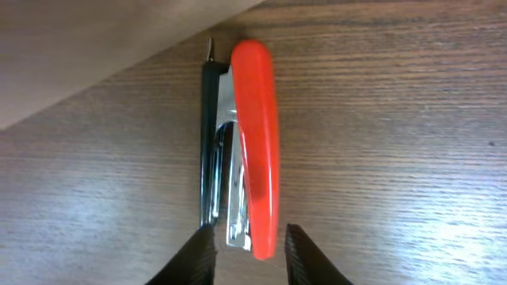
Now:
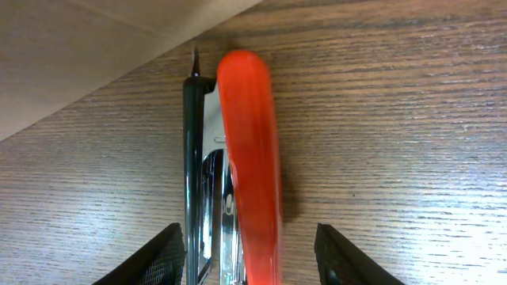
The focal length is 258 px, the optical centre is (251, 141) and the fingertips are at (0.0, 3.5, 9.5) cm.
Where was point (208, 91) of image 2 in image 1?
[223, 73]
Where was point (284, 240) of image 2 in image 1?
[281, 202]
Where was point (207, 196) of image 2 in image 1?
[216, 164]
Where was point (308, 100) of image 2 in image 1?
[303, 83]
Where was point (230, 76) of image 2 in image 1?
[242, 61]
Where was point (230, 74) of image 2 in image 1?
[242, 59]
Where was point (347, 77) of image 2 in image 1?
[335, 65]
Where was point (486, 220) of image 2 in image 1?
[440, 182]
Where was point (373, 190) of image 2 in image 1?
[354, 158]
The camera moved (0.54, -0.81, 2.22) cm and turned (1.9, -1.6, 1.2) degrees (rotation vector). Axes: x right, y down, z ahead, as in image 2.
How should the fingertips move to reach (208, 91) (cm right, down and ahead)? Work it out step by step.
In image 1: (223, 73)
Lens distortion: small
Corrected for the turn = (223, 73) rotated by (-1.9, 1.6, -1.2) degrees = (229, 83)
Disparity in x = 229 - 208 = 21 px
Pixels from centre = 229 - 251 = -22 px
Depth = (focal length * move right - pixels from centre * move ahead) / disparity = (258 * 0.54 - (-22) * 2.22) / 21 = (139.32 - (-48.84)) / 21 = 188.16 / 21 = 9.0 cm
Right of the camera = (x - centre x) * depth / focal length = (208 - 251) * 9.0 / 258 = -1.5 cm
Down from the camera = (y - centre y) * depth / focal length = (91 - 141) * 9.0 / 258 = -1.7 cm
From the fingertips = (right, down, depth) - fingertips = (-1.5, -1.7, 9.0) - (0.0, 3.5, 9.5) = (-1.5, -5.2, -0.5) cm
Would closing now pinch that exact spot? no
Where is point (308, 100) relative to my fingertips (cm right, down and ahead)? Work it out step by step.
In image 1: (303, 83)
Lens distortion: small
Corrected for the turn = (303, 83) rotated by (-1.9, 1.6, -1.2) degrees = (309, 90)
Disparity in y = 90 - 100 = -10 px
Pixels from centre = 90 - 141 = -51 px
Depth = (focal length * move down - pixels from centre * move ahead) / disparity = (258 * (-0.81) - (-51) * 2.22) / (-10) = (-208.98 - (-113.22)) / (-10) = -95.76 / (-10) = 9.6 cm
Right of the camera = (x - centre x) * depth / focal length = (308 - 251) * 9.6 / 258 = 2.1 cm
Down from the camera = (y - centre y) * depth / focal length = (100 - 141) * 9.6 / 258 = -1.5 cm
From the fingertips = (right, down, depth) - fingertips = (2.1, -1.5, 9.6) - (0.0, 3.5, 9.5) = (2.1, -5.0, 0.1) cm
Would closing now pinch that exact spot? no
